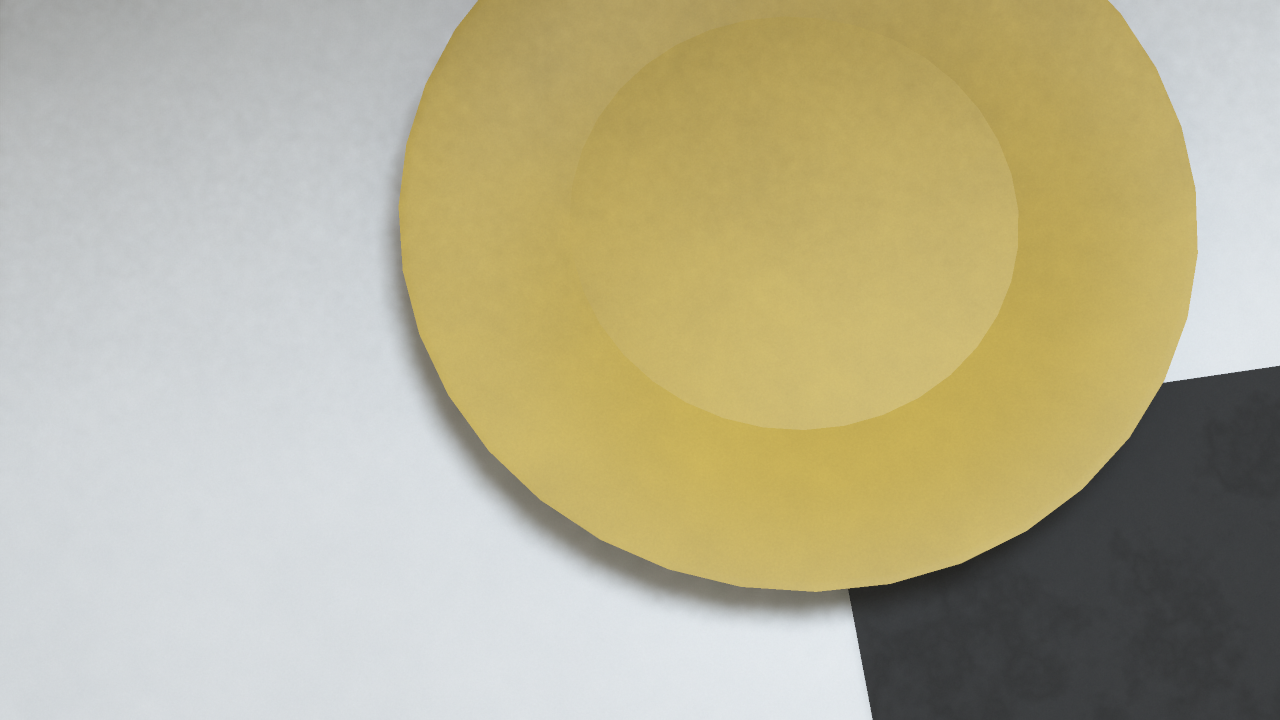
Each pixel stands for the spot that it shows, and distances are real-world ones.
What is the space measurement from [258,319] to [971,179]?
0.234 meters

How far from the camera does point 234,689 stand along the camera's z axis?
52.6cm

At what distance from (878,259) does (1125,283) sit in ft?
0.251

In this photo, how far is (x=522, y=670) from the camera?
1.728ft

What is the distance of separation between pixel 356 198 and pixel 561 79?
78 millimetres

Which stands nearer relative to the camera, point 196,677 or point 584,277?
point 196,677

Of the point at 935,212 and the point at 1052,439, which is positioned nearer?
the point at 1052,439

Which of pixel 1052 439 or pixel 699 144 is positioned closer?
pixel 1052 439

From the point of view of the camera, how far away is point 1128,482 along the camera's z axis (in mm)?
541

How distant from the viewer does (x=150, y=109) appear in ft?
1.932

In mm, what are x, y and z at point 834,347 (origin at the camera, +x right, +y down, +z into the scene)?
(61, -4, 553)

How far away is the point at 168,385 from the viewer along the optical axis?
1.828ft

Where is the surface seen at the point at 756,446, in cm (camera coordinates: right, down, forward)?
(3.6, 2.7, 54.0)

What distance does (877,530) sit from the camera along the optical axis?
1.717 feet

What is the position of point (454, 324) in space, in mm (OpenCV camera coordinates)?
(-57, -11, 545)

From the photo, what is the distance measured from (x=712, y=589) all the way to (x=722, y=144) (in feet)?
0.479

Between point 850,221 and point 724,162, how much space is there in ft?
0.149

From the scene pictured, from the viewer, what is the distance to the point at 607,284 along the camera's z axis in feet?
1.839

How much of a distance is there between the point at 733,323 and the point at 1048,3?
0.494 ft

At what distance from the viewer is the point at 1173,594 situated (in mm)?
530

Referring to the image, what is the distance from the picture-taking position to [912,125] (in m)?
0.577
